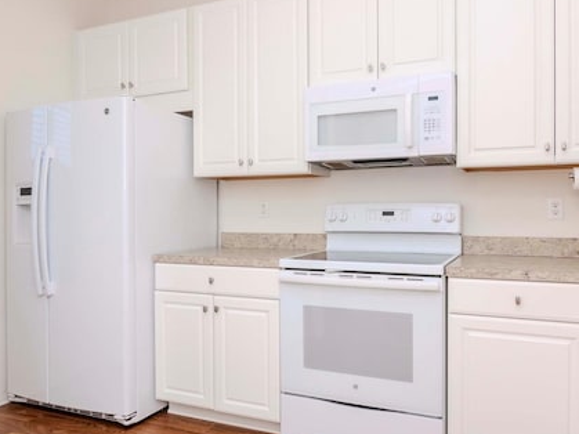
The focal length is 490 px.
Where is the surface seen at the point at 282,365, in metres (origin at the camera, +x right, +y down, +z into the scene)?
(-0.03, 0.71, 2.35)

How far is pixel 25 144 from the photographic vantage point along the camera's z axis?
2810 mm

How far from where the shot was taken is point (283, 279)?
2.32m

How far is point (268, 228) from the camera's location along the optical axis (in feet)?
10.1

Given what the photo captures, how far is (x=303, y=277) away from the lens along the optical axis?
2.26 metres

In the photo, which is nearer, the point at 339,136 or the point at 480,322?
the point at 480,322

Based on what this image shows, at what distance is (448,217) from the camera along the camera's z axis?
248 cm

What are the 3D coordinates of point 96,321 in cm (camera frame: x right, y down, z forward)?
(-100, 54, 261)

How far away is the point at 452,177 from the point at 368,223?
20.2 inches

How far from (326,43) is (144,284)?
1.59m

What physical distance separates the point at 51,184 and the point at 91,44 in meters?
1.10

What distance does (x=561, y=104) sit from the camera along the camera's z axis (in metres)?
2.02

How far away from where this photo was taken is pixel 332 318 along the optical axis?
2222 mm

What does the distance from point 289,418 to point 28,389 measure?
5.05ft

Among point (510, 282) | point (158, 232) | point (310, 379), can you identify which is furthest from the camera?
point (158, 232)

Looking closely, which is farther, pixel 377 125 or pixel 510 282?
pixel 377 125

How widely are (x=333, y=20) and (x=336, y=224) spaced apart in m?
1.10

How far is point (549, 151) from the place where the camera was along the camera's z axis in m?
2.06

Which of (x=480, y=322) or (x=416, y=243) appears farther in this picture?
(x=416, y=243)

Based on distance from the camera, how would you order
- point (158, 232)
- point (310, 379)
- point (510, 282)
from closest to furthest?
1. point (510, 282)
2. point (310, 379)
3. point (158, 232)

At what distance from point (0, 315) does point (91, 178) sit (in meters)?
1.06

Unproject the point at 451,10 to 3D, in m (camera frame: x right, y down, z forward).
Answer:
(0.76, -0.97, 2.20)

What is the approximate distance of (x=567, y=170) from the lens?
2301 mm
